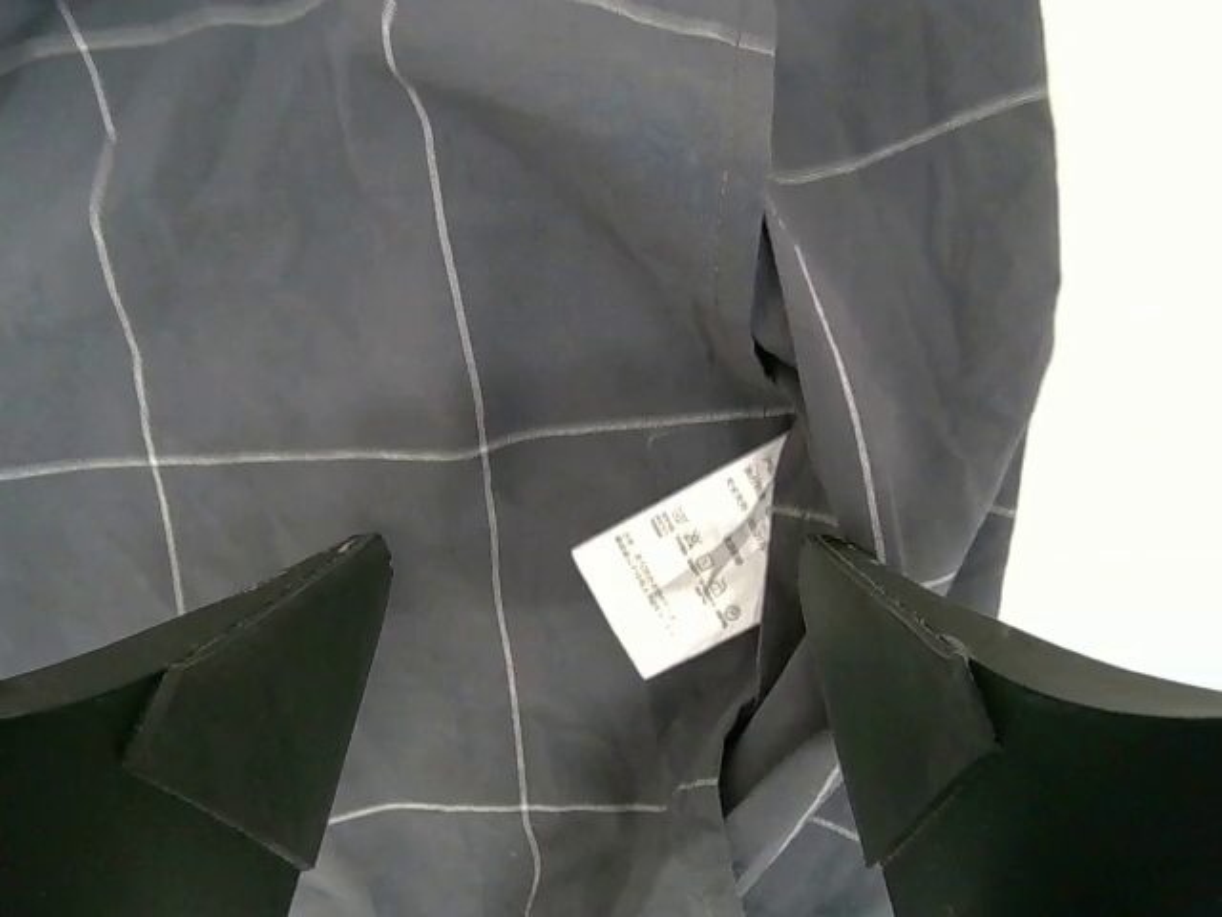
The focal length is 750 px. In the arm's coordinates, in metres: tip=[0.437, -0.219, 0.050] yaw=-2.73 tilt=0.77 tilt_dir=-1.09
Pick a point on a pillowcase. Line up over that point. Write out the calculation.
Pillowcase: at (384, 344)
Spot straight below the gripper: (600, 523)
Gap right in the picture ≈ -0.049 m
Gap up in the picture ≈ 0.043 m
Picture right, in the arm's axes = (cos(yaw), sin(yaw)) = (cos(-2.73), sin(-2.73)) = (-0.916, -0.400)
Picture up, in the arm's axes = (-sin(yaw), cos(yaw)) = (0.400, -0.916)
Move = gap right × picture right + gap up × picture up = -0.049 × (-0.916, -0.400) + 0.043 × (0.400, -0.916) = (0.062, -0.020) m
New position = tip + move = (0.437, -0.219) + (0.062, -0.020) = (0.499, -0.239) m
Length of the move = √(0.062² + (-0.020)²) = 0.065 m
Lined up before the move (within 0.02 m)? 0.065 ≥ 0.02, so no
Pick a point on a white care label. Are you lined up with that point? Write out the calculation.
White care label: at (697, 562)
Spot straight below the gripper: (600, 523)
Gap right in the picture ≈ 0.022 m
Gap up in the picture ≈ -0.009 m
Picture right, in the arm's axes = (cos(yaw), sin(yaw)) = (cos(-2.73), sin(-2.73)) = (-0.916, -0.400)
Picture up, in the arm's axes = (-sin(yaw), cos(yaw)) = (0.400, -0.916)
Move = gap right × picture right + gap up × picture up = 0.022 × (-0.916, -0.400) + (-0.009) × (0.400, -0.916) = (-0.024, -0.001) m
New position = tip + move = (0.437, -0.219) + (-0.024, -0.001) = (0.413, -0.220) m
Length of the move = √((-0.024)² + (-0.001)²) = 0.024 m
Lined up (within 0.02 m)? 0.024 ≥ 0.02, so no
